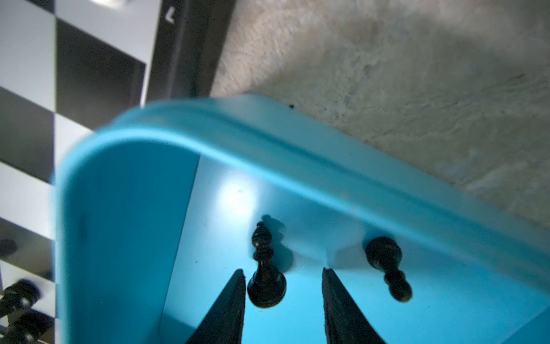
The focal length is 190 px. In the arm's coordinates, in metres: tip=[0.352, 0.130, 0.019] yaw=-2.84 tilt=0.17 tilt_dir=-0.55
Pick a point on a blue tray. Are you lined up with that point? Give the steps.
Blue tray: at (125, 238)
Spot straight below the gripper: (281, 276)
Offset right in the image ≈ -0.038 m
Offset up in the image ≈ 0.045 m
Image right, in the arm's axes = (cos(yaw), sin(yaw)) = (cos(-2.84), sin(-2.84)) = (-0.955, -0.297)
Image up, in the arm's axes = (-sin(yaw), cos(yaw)) = (0.297, -0.955)
Move = offset right × image right + offset up × image up = -0.038 × (-0.955, -0.297) + 0.045 × (0.297, -0.955) = (0.050, -0.032) m
Target = tip + move = (0.352, 0.130) + (0.050, -0.032) = (0.402, 0.098) m
Distance to move = √(0.050² + (-0.032)²) = 0.059 m
Lined up (within 0.02 m)? 0.059 ≥ 0.02, so no
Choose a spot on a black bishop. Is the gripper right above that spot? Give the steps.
Black bishop: at (263, 262)
Spot straight below the gripper: (281, 276)
Offset right in the image ≈ -0.008 m
Offset up in the image ≈ 0.007 m
Image right, in the arm's axes = (cos(yaw), sin(yaw)) = (cos(-2.84), sin(-2.84)) = (-0.955, -0.297)
Image up, in the arm's axes = (-sin(yaw), cos(yaw)) = (0.297, -0.955)
Move = offset right × image right + offset up × image up = -0.008 × (-0.955, -0.297) + 0.007 × (0.297, -0.955) = (0.010, -0.004) m
Target = tip + move = (0.352, 0.130) + (0.010, -0.004) = (0.362, 0.126) m
Distance to move = √(0.010² + (-0.004)²) = 0.011 m
Lined up (within 0.02 m)? 0.011 < 0.02, so yes
